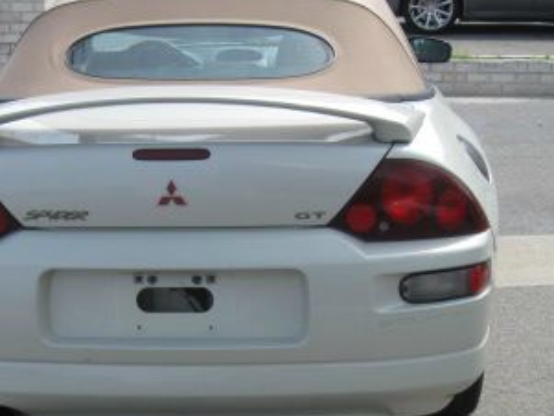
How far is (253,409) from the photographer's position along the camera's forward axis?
396 cm

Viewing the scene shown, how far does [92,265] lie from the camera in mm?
3861

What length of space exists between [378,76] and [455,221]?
3.58 feet

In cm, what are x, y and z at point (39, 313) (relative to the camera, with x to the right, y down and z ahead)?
(-70, 31, 387)

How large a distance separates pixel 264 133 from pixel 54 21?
173cm

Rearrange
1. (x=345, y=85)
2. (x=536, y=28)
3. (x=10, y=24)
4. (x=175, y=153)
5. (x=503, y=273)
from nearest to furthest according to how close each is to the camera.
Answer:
1. (x=175, y=153)
2. (x=345, y=85)
3. (x=503, y=273)
4. (x=10, y=24)
5. (x=536, y=28)

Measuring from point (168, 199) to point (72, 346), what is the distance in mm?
524

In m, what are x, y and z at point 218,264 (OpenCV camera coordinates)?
(-0.17, 0.16, 3.85)

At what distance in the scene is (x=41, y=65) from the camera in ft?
16.7

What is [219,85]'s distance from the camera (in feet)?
15.0

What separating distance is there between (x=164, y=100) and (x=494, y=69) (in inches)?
381

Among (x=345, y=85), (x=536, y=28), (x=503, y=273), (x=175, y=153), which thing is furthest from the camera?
(x=536, y=28)

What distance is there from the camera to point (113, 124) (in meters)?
3.92

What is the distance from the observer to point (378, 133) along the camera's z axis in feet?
13.0

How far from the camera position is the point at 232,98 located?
4.10 metres

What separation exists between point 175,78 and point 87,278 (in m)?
1.29

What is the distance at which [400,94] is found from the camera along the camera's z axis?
4.91 metres

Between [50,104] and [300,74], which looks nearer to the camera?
[50,104]

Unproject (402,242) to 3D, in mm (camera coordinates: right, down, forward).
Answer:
(372, 102, 3949)

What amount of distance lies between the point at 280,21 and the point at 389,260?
1564 millimetres

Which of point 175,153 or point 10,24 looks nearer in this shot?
point 175,153

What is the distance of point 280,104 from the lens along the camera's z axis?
406cm

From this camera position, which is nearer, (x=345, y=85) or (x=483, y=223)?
(x=483, y=223)
